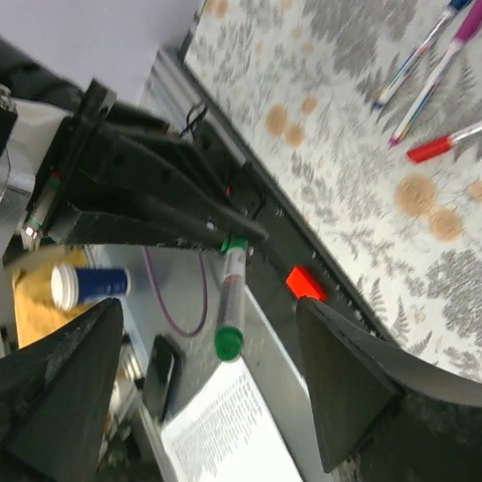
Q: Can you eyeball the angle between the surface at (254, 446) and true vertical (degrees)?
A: about 89 degrees
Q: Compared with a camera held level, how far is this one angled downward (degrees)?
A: about 40 degrees
